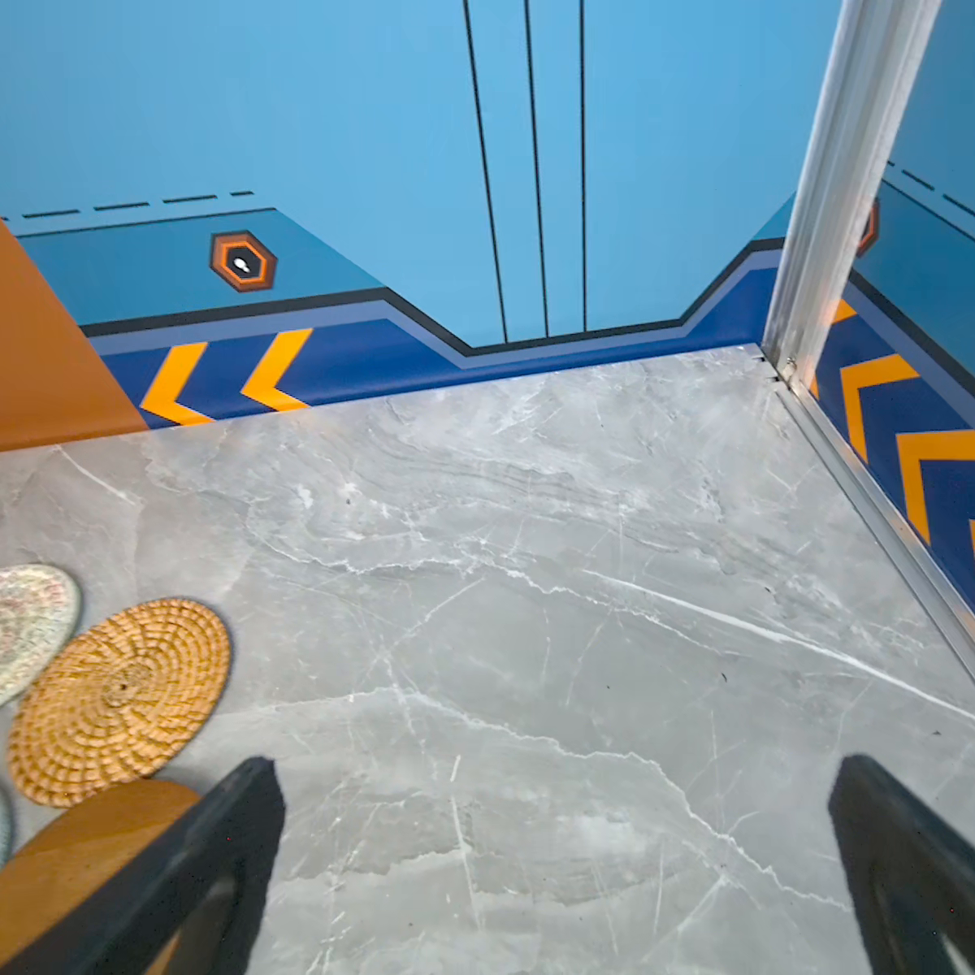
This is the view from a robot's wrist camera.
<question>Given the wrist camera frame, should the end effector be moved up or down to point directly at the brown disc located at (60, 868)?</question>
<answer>down</answer>
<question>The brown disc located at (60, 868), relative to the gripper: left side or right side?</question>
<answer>left</answer>
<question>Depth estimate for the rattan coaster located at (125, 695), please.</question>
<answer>roughly 0.300 m</answer>
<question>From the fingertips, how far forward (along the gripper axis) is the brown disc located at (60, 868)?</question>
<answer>roughly 0.085 m</answer>
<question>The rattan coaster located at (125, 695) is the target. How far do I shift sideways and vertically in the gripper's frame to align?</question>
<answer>left 0.238 m and down 0.151 m</answer>
